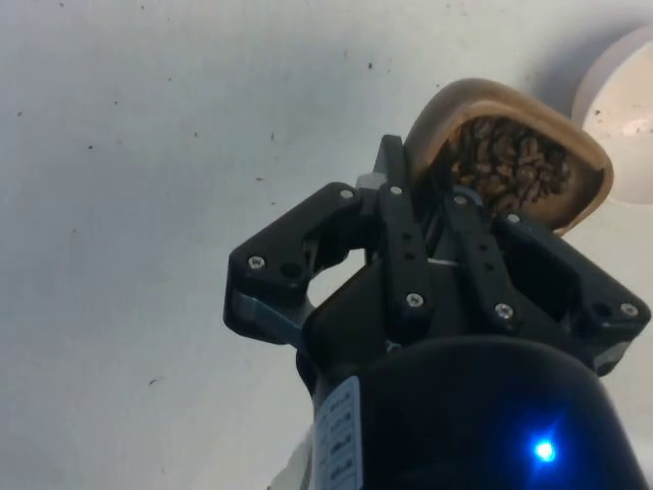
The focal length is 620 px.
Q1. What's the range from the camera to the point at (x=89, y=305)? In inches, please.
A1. approx. 18.8 inches

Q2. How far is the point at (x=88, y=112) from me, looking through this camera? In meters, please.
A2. approx. 0.386 meters

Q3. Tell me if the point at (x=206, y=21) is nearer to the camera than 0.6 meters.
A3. yes

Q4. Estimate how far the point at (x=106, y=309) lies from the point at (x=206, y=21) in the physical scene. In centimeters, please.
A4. approx. 23.7 centimeters

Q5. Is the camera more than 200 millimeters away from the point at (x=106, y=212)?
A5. yes

